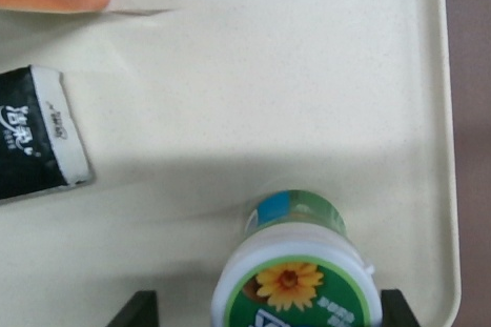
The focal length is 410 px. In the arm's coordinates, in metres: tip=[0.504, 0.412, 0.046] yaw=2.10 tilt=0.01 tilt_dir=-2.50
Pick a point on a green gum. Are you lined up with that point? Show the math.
Green gum: pixel (295, 319)
Where the gripper would land: (272, 296)
Offset right in the picture ~ 0.009 m
Offset up in the picture ~ 0.007 m (measured in the arm's xy plane; from this camera angle, the point appears below the landing spot)
Picture right, in the arm's axes = (cos(yaw), sin(yaw)) = (cos(2.10), sin(2.10)) = (-0.505, 0.863)
Picture up, in the arm's axes = (-sin(yaw), cos(yaw)) = (-0.863, -0.505)
Move = offset right * picture right + offset up * picture up = 0.009 * (-0.505, 0.863) + 0.007 * (-0.863, -0.505) = (-0.011, 0.004) m
Target = tip + move = (0.504, 0.412) + (-0.011, 0.004) = (0.493, 0.416) m
Length of the move = sqrt((-0.011)**2 + 0.004**2) = 0.012 m
Lined up (within 0.02 m)? 0.012 < 0.02, so yes
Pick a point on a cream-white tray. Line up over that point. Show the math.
Cream-white tray: pixel (271, 61)
Where the gripper would land: (272, 296)
Offset right in the picture ~ -0.001 m
Offset up in the picture ~ 0.095 m
Picture right, in the arm's axes = (cos(yaw), sin(yaw)) = (cos(2.10), sin(2.10)) = (-0.505, 0.863)
Picture up, in the arm's axes = (-sin(yaw), cos(yaw)) = (-0.863, -0.505)
Move = offset right * picture right + offset up * picture up = -0.001 * (-0.505, 0.863) + 0.095 * (-0.863, -0.505) = (-0.081, -0.049) m
Target = tip + move = (0.504, 0.412) + (-0.081, -0.049) = (0.423, 0.363) m
Length of the move = sqrt((-0.081)**2 + (-0.049)**2) = 0.095 m
Already lined up (within 0.02 m)? 0.095 >= 0.02, so no
